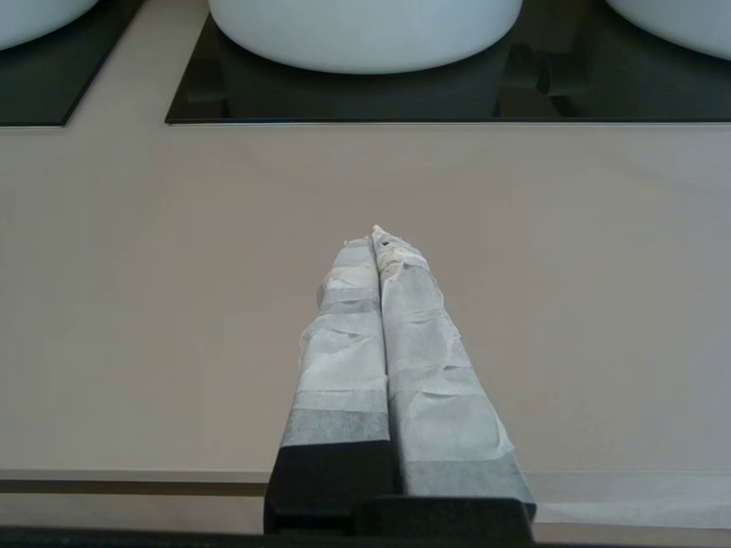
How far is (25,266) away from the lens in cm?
28.2

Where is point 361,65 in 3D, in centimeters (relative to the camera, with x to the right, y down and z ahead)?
(-0.4, -16.6, 39.1)

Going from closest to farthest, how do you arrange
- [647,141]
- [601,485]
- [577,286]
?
[601,485] → [577,286] → [647,141]

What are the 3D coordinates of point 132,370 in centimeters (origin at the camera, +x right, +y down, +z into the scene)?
(-11.8, 4.9, 24.2)

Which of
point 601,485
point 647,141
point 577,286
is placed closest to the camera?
point 601,485

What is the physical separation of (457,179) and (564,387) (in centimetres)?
15.3

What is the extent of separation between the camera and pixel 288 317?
0.862 ft

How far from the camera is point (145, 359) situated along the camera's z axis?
0.806ft

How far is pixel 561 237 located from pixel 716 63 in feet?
0.849

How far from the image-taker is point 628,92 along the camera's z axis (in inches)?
15.56

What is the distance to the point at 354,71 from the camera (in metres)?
0.397

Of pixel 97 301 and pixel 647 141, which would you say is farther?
pixel 647 141

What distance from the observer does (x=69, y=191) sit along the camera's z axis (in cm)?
32.2

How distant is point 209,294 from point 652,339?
0.237 metres

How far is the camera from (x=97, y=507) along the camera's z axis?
0.661 ft

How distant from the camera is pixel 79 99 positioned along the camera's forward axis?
0.391 meters

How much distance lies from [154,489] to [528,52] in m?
0.432

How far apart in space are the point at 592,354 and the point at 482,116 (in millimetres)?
202

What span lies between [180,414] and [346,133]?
0.750 ft

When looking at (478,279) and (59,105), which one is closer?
(478,279)

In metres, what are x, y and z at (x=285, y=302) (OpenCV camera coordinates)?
(-0.044, 0.016, 0.268)

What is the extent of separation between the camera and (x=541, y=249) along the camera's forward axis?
29.6 centimetres

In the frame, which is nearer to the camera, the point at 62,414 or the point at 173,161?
the point at 62,414
